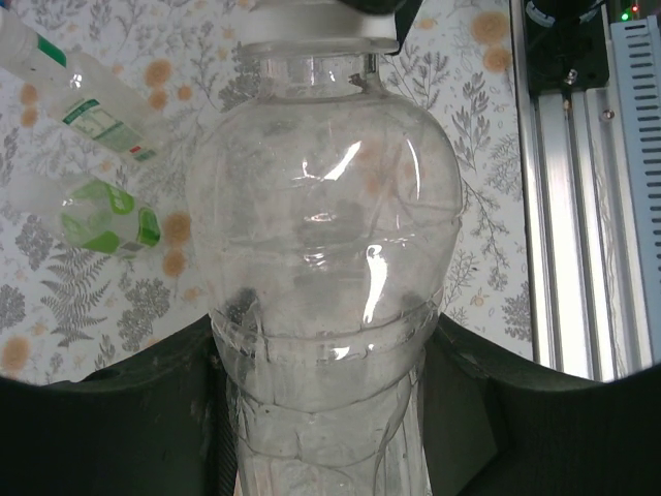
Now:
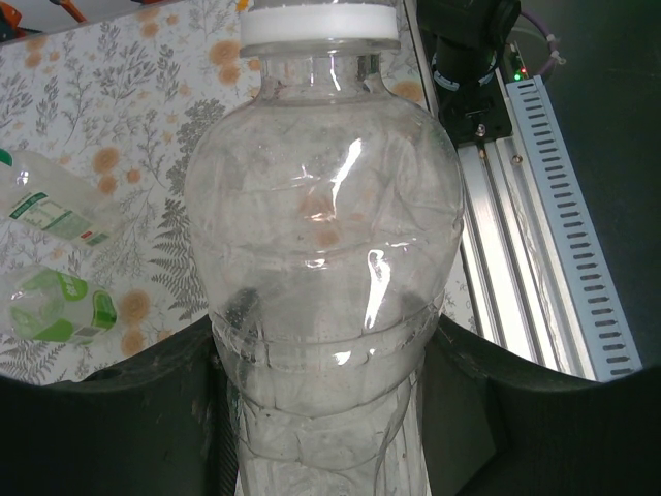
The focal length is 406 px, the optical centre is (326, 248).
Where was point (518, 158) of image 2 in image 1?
[610, 114]
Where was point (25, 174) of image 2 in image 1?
[78, 77]
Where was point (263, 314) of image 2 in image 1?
moved
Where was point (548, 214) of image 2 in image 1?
[633, 181]
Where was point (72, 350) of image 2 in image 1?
[116, 263]
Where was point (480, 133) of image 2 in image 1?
[570, 80]
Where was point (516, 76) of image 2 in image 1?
[624, 16]
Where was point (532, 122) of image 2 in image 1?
[634, 72]
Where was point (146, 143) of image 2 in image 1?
[199, 58]
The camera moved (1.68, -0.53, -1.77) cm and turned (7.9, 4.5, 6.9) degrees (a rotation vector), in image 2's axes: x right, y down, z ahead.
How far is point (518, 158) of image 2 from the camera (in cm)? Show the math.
Match in image 1: (610, 114)
Lens distortion: small
Without the rotation = (610, 114) rotated by (-7.9, -4.5, -6.9) degrees = (542, 150)
Shift in x = 542 - 518 = 24 px
Pixels from centre = 542 - 326 = 216 px
Depth = (focal length · move right - pixels from centre · move ahead) / shift = (406 · 1.68 - 216 · (-1.77)) / 24 = (682.08 - (-382.32)) / 24 = 1064.4 / 24 = 44.4 cm
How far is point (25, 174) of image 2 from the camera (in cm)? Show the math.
Match in image 1: (78, 77)
Lens distortion: small
Without the rotation = (78, 77) rotated by (-7.9, -4.5, -6.9) degrees = (28, 165)
Shift in y = 165 - 174 = -9 px, too small to triangulate
Depth ≈ 38.1 cm
